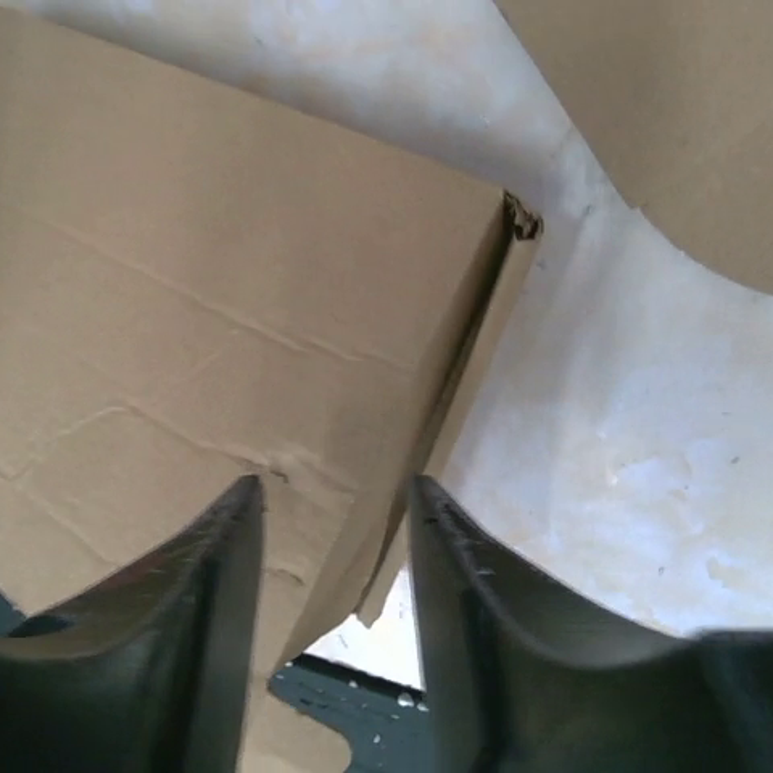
(1) Say whether the arm needs to shift left or right to align with the box at [190, 272].
Solution: left
(2) Depth reading at the box at [190, 272]? Report lengths in centimeters. Roughly is fine.
Solution: ~19 centimeters
